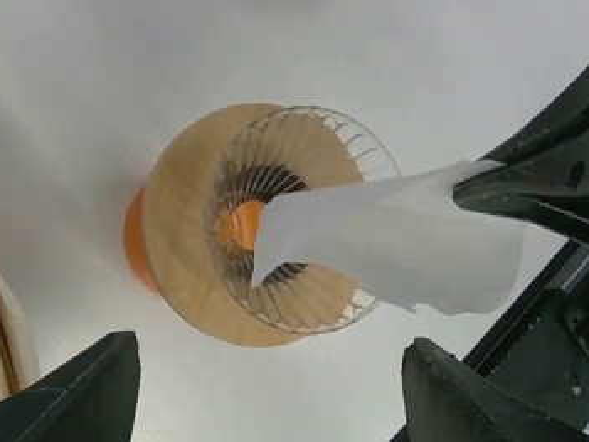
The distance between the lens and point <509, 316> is 57.2 cm.
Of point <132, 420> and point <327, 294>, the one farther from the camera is point <327, 294>.
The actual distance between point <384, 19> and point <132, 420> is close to 44.7 cm.
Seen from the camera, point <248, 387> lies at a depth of 46.3 cm.
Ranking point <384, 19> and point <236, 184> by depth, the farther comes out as point <384, 19>.
